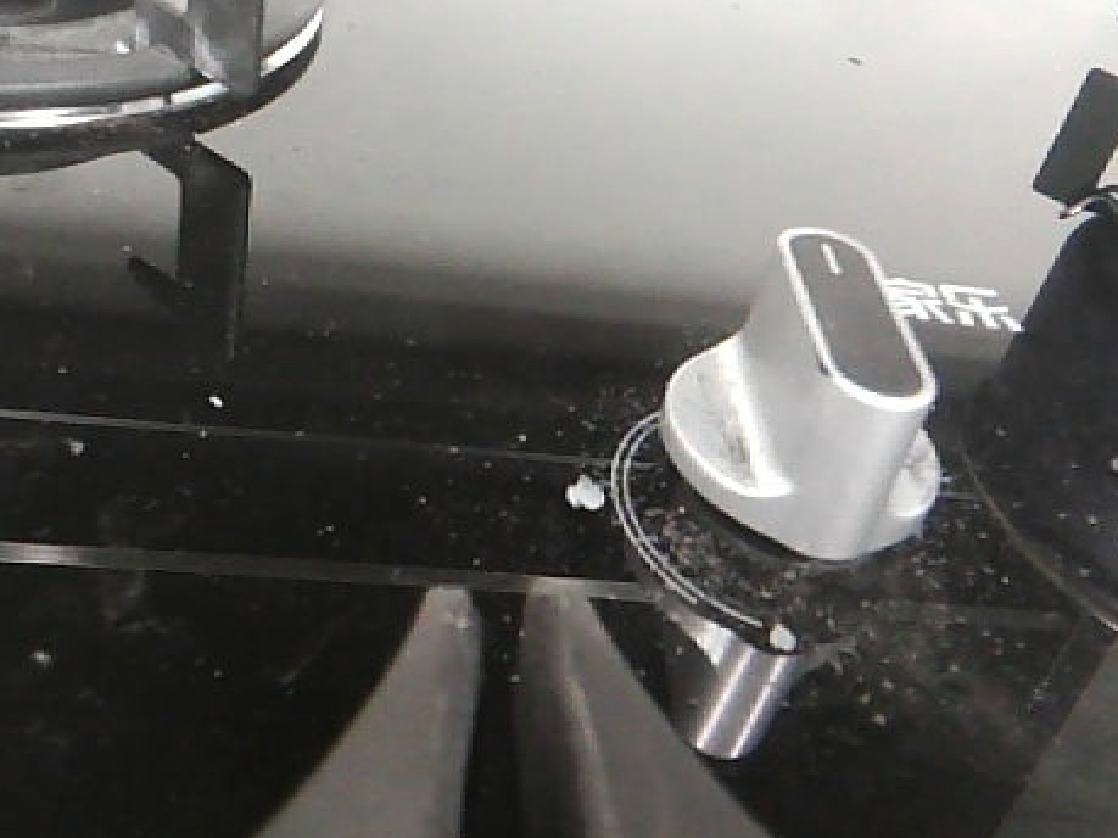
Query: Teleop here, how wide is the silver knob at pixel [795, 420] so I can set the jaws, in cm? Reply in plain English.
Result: The true width of the silver knob at pixel [795, 420] is 3.8 cm.
